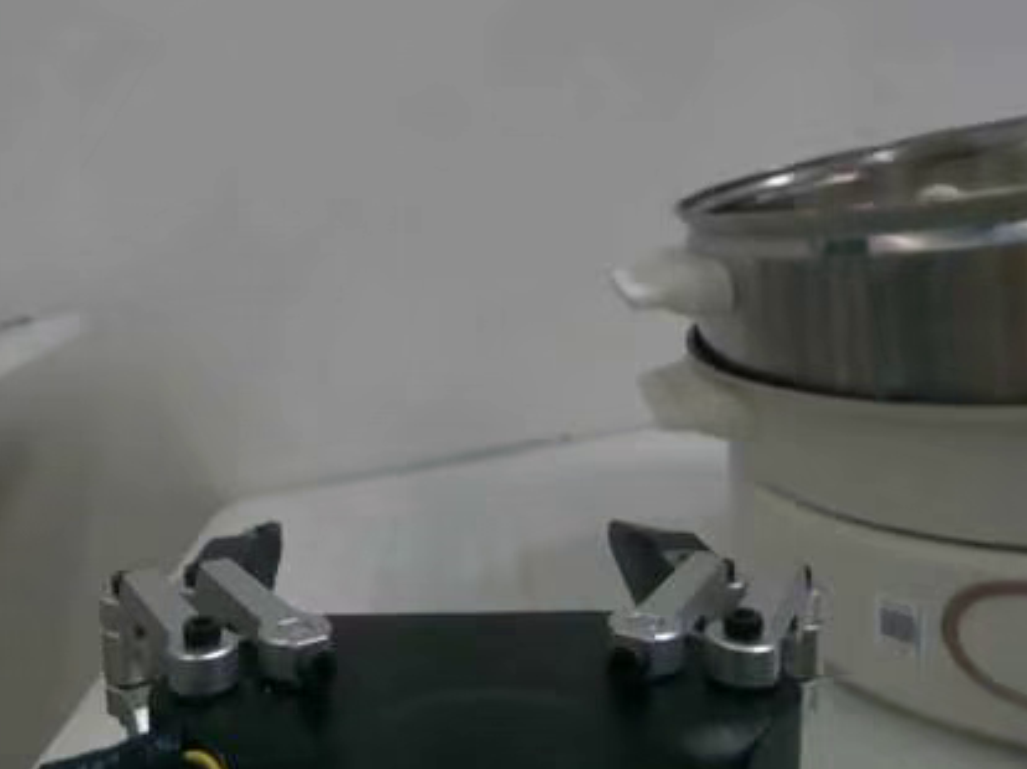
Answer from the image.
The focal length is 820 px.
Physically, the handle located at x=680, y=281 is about 2.2 inches in length.
